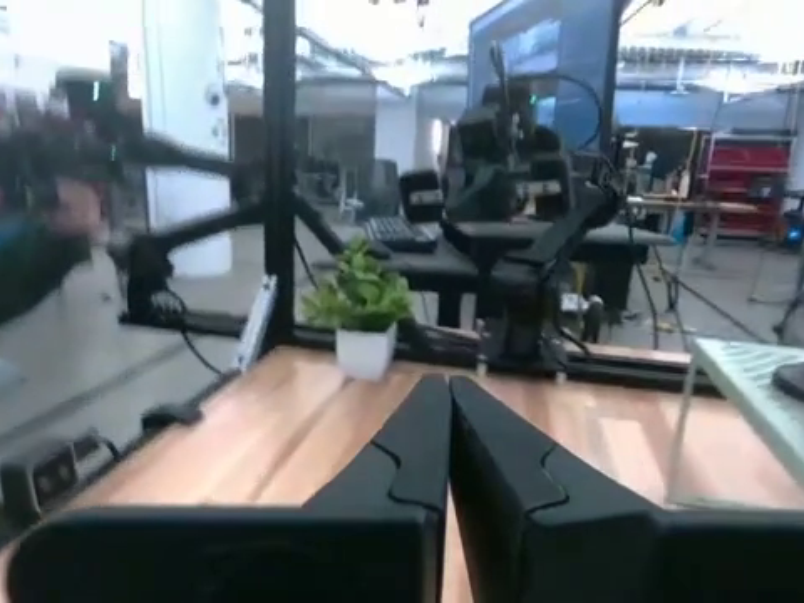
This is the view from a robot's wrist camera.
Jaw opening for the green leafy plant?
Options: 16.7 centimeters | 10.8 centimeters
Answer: 10.8 centimeters
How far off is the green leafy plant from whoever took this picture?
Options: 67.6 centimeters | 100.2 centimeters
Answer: 67.6 centimeters
